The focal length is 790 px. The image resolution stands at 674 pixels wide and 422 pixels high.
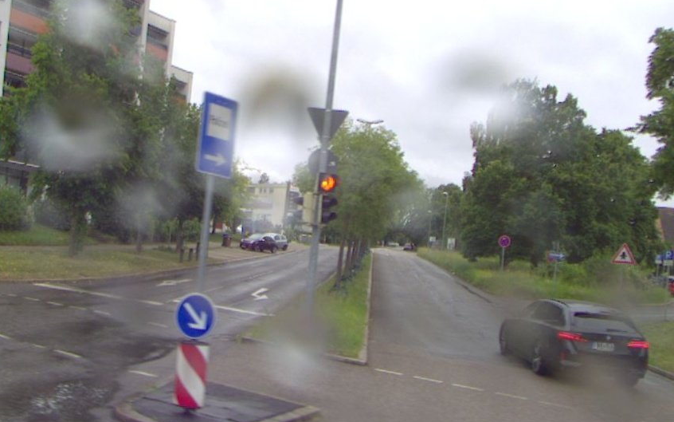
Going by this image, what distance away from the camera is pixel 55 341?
39.8 ft

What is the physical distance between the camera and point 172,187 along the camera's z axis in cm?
3623

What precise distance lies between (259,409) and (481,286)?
43.0 m

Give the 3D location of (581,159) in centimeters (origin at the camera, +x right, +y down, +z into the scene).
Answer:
(1958, -378, 6848)

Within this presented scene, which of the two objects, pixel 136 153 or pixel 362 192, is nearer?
pixel 362 192

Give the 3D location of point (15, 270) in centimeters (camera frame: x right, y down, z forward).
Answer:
(-953, 168, 2224)

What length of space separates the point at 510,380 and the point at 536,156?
49176 mm

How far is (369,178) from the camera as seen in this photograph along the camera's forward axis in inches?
1027

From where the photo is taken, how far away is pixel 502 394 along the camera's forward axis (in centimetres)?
1311

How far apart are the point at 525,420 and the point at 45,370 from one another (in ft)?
21.0

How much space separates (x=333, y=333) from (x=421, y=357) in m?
1.98

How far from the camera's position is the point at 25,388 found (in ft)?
26.4

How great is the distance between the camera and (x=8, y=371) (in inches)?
353

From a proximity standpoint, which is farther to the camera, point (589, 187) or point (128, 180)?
point (589, 187)

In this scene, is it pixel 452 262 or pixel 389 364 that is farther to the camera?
pixel 452 262

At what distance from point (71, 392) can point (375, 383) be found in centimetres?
550

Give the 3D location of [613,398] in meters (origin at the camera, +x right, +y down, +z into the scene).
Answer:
(4.76, 3.18, 14.42)

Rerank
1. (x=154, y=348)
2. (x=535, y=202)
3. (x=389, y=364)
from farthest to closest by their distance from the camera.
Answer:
(x=535, y=202)
(x=389, y=364)
(x=154, y=348)

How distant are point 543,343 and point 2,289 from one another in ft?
42.8

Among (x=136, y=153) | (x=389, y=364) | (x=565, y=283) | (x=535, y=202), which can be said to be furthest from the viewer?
(x=535, y=202)

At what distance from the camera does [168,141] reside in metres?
36.3

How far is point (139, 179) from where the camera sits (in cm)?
3051

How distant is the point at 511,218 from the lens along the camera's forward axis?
57734 mm
